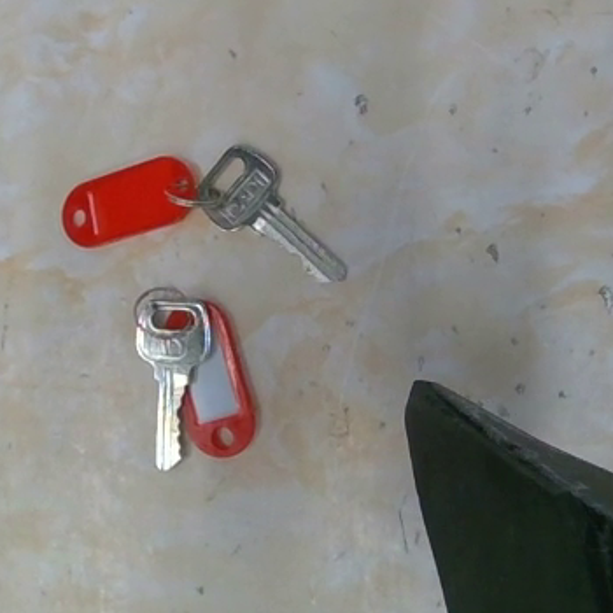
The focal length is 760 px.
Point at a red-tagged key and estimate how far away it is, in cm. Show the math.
Pixel: (119, 207)
Endpoints: (118, 170), (139, 233)
Size in pixels = sqrt((139 - 118)^2 + (233 - 170)^2) = 66 px
Real size ≈ 2.2 cm
Depth = focal length * real size / size in pixels = 760 * 2.2 / 66 = 25.3 cm
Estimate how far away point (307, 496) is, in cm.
22.1
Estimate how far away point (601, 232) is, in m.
0.194
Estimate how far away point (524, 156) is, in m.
0.202
